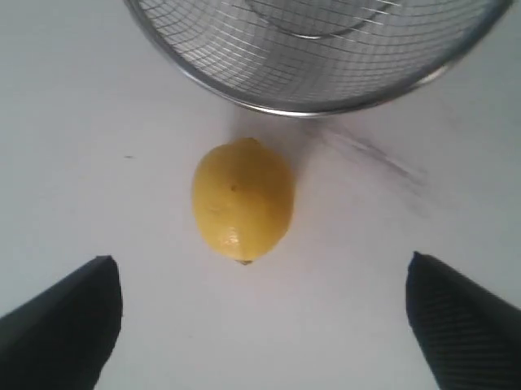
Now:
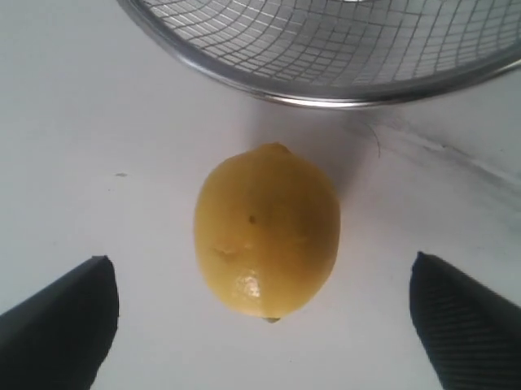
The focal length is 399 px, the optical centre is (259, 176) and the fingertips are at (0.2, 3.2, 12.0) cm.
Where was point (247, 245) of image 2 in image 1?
[229, 205]
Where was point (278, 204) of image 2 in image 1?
[252, 178]
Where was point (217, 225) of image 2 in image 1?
[208, 191]
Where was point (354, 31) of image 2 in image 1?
[306, 60]
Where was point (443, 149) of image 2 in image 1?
[367, 148]
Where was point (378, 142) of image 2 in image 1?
[324, 141]
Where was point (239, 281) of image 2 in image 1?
[223, 230]
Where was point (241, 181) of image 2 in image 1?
[225, 162]
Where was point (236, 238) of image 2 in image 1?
[221, 200]
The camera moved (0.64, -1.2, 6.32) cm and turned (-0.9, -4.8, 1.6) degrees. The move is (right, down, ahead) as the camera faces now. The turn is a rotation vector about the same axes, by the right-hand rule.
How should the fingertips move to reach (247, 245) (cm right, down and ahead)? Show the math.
In image 1: (229, 205)
Lens distortion: small
With the camera's turn undone = (229, 205) rotated by (0.9, 4.8, -1.6) degrees = (263, 199)
Parallax in y = 199 - 245 = -46 px
Pixels from centre = 199 - 176 = 23 px
Depth = (focal length * move down - pixels from centre * move ahead) / parallax = (399 * (-1.2) - 23 * 6.32) / (-46) = (-478.8 - 145.36) / (-46) = -624.16 / (-46) = 13.6 cm
Right of the camera = (x - centre x) * depth / focal length = (247 - 259) * 13.6 / 399 = -0.4 cm
Down from the camera = (y - centre y) * depth / focal length = (245 - 176) * 13.6 / 399 = 2.4 cm
From the fingertips = (right, down, depth) - fingertips = (-0.4, 2.4, 13.6) - (0.2, 3.2, 12.0) = (-0.6, -0.8, 1.6) cm
If I closed now, would that point be between the fingertips? no
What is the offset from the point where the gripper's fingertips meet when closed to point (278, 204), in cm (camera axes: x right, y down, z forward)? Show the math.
In image 1: (252, 178)
Lens distortion: small
With the camera's turn undone = (252, 178) rotated by (0.9, 4.8, -1.6) degrees = (285, 171)
Parallax in y = 171 - 204 = -33 px
Pixels from centre = 171 - 176 = -5 px
Depth = (focal length * move down - pixels from centre * move ahead) / parallax = (399 * (-1.2) - (-5) * 6.32) / (-33) = (-478.8 - (-31.6)) / (-33) = -447.2 / (-33) = 13.6 cm
Right of the camera = (x - centre x) * depth / focal length = (278 - 259) * 13.6 / 399 = 0.6 cm
Down from the camera = (y - centre y) * depth / focal length = (204 - 176) * 13.6 / 399 = 1.0 cm
From the fingertips = (right, down, depth) - fingertips = (0.6, 1.0, 13.6) - (0.2, 3.2, 12.0) = (0.4, -2.2, 1.6) cm
If I closed now, would that point be between the fingertips? no
